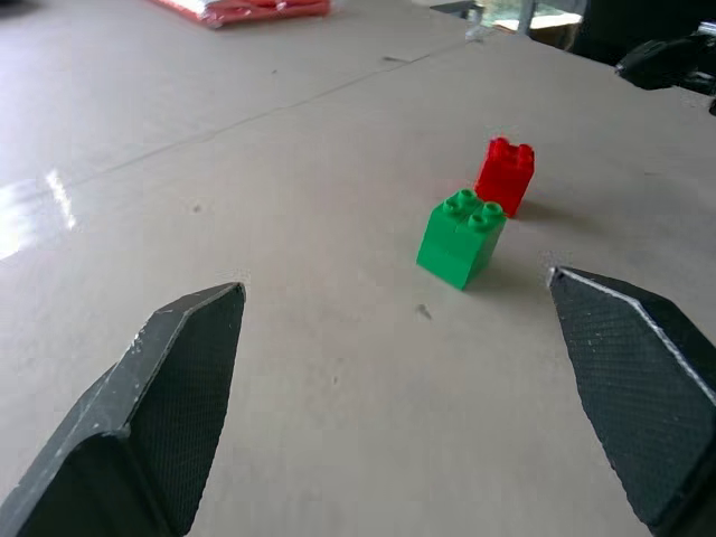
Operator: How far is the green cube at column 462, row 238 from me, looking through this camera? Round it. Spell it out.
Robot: Twenty-two centimetres.
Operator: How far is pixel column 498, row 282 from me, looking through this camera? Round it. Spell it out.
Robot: Twenty-four centimetres.
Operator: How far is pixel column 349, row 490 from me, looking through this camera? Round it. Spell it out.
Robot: Fifteen centimetres.
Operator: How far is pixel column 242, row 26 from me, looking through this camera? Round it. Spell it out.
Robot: Fifty-two centimetres.
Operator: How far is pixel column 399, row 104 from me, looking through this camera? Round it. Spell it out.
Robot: Forty-one centimetres.
